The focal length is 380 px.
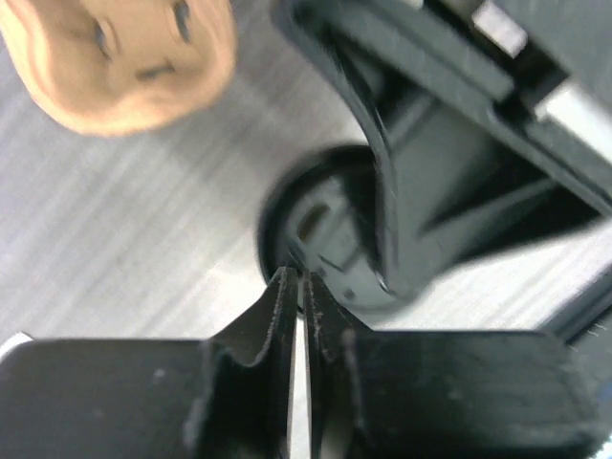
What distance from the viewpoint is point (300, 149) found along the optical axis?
0.246 meters

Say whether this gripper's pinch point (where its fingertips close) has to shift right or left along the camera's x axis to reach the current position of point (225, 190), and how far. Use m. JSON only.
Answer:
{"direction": "left", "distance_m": 0.051}

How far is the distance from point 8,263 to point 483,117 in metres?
0.293

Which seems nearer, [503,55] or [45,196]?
[503,55]

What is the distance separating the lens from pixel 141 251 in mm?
254

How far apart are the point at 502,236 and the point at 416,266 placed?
31mm

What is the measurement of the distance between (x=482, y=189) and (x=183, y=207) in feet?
0.632

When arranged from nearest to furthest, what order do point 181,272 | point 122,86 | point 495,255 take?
point 495,255, point 122,86, point 181,272

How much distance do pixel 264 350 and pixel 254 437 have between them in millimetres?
14

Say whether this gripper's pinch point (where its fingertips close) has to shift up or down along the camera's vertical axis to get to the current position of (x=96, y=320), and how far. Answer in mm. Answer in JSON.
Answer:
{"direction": "down", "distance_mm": 45}

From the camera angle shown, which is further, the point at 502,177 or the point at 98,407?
the point at 502,177

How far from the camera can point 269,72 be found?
0.231 meters

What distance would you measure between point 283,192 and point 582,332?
0.306m

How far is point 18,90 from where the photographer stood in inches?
8.63

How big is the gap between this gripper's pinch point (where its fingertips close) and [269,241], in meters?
0.027

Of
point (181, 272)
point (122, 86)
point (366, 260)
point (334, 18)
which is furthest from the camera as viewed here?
point (181, 272)

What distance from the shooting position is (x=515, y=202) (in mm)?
111

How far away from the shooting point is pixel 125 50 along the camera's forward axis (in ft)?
0.700

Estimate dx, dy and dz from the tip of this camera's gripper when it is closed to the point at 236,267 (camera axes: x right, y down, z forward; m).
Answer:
(-0.046, 0.007, 0.115)

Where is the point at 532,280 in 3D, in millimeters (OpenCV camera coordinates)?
(177, 39, 293)

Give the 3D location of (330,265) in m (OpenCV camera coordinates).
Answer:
(0.010, 0.014, 0.161)

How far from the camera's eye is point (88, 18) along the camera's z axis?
0.202m

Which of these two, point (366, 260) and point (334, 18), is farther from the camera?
point (366, 260)

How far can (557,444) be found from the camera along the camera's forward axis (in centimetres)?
2.9

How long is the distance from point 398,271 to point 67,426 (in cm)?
12.4

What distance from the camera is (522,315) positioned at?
301 mm

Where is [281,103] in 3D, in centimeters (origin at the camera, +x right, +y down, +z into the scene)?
(-1.6, -8.1, 23.7)
